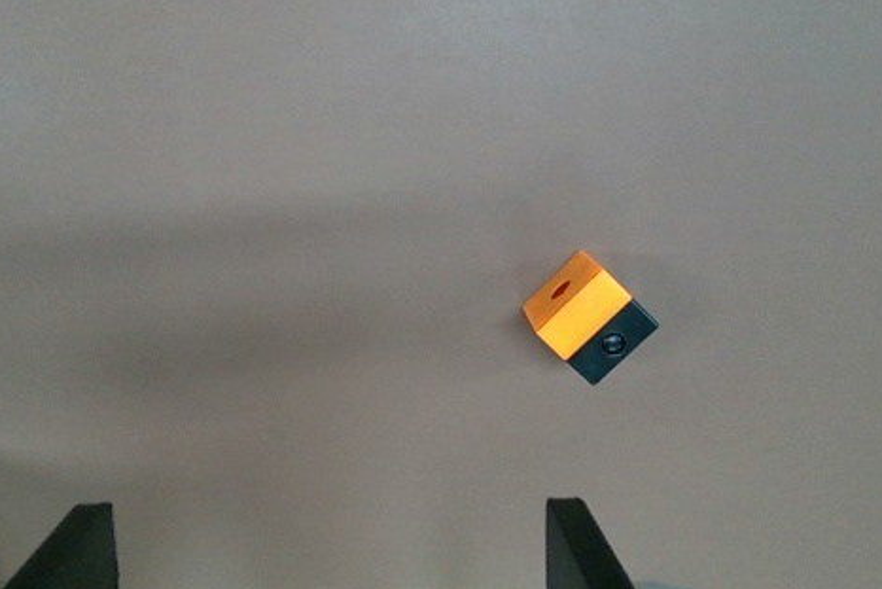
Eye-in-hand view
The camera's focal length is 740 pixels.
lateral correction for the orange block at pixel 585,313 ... Right.
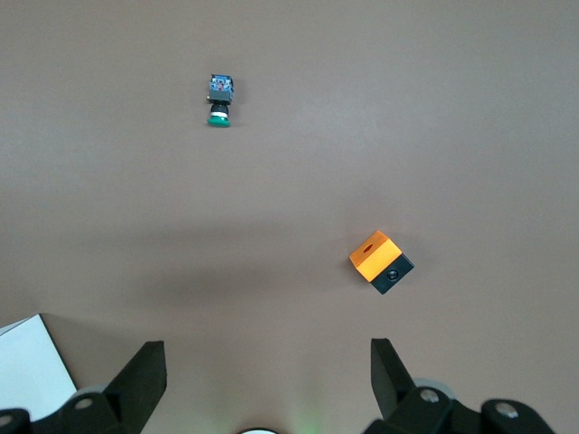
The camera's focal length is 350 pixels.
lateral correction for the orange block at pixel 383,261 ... Right.
